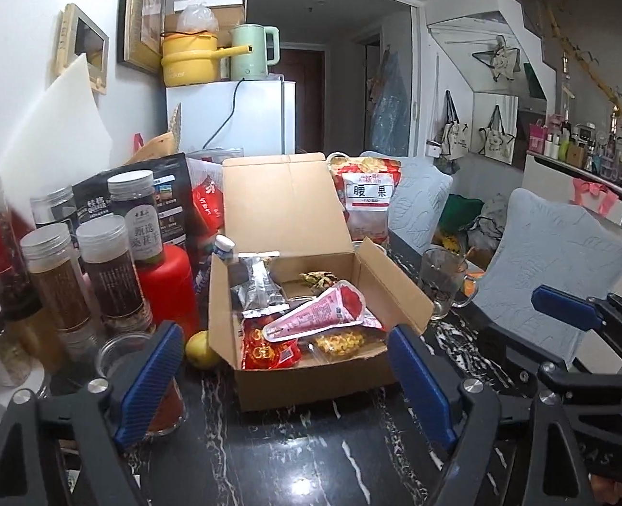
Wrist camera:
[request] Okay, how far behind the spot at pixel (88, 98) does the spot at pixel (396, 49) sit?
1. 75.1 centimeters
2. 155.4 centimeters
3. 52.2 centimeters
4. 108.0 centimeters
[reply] 2
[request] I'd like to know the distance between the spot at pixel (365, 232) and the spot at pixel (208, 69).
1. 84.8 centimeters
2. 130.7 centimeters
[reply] 1
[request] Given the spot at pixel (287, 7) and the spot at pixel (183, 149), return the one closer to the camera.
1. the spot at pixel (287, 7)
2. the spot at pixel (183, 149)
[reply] 2
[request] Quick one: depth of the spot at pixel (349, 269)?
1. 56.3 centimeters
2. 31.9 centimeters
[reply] 1
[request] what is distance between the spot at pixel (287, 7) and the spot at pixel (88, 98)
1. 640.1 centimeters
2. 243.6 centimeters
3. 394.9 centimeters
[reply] 2
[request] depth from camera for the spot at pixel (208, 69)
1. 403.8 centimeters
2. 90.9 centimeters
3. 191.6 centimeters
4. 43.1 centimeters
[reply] 2
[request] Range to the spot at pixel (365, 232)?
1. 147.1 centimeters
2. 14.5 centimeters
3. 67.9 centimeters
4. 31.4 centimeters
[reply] 3
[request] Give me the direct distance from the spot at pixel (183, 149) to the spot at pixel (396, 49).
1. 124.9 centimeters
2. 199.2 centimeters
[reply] 2
